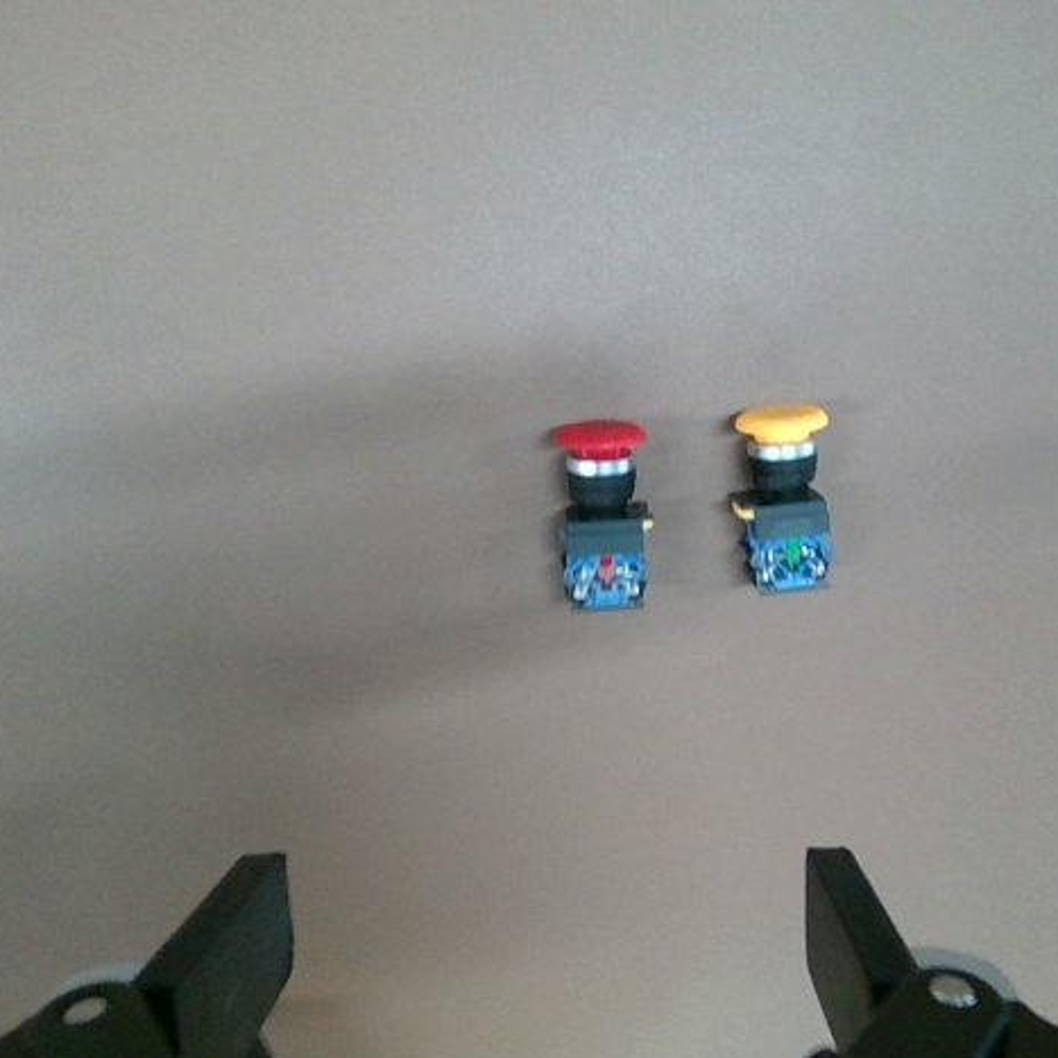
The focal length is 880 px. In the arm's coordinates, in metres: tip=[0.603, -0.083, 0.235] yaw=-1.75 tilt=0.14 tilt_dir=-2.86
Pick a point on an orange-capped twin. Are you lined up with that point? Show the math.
Orange-capped twin: pixel (785, 510)
Going straight down, the gripper lands at: (542, 551)
Error right in the image ~ 0.104 m
Error up in the image ~ 0.022 m
Image right, in the arm's axes = (cos(yaw), sin(yaw)) = (cos(-1.75), sin(-1.75)) = (-0.178, -0.984)
Image up, in the arm's axes = (-sin(yaw), cos(yaw)) = (0.984, -0.178)
Move = error right * image right + error up * image up = 0.104 * (-0.178, -0.984) + 0.022 * (0.984, -0.178) = (0.003, -0.106) m
New position = tip + move = (0.603, -0.083) + (0.003, -0.106) = (0.606, -0.189) m
Distance to move = sqrt(0.003**2 + (-0.106)**2) = 0.106 m
Lined up (within 0.02 m)? 0.106 >= 0.02, so no
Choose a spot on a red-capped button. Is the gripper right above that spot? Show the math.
Red-capped button: pixel (601, 524)
Going straight down, the gripper lands at: (542, 551)
Error right in the image ~ 0.025 m
Error up in the image ~ 0.018 m
Image right, in the arm's axes = (cos(yaw), sin(yaw)) = (cos(-1.75), sin(-1.75)) = (-0.178, -0.984)
Image up, in the arm's axes = (-sin(yaw), cos(yaw)) = (0.984, -0.178)
Move = error right * image right + error up * image up = 0.025 * (-0.178, -0.984) + 0.018 * (0.984, -0.178) = (0.013, -0.028) m
New position = tip + move = (0.603, -0.083) + (0.013, -0.028) = (0.616, -0.111) m
Distance to move = sqrt(0.013**2 + (-0.028)**2) = 0.031 m
Lined up (within 0.02 m)? 0.031 >= 0.02, so no
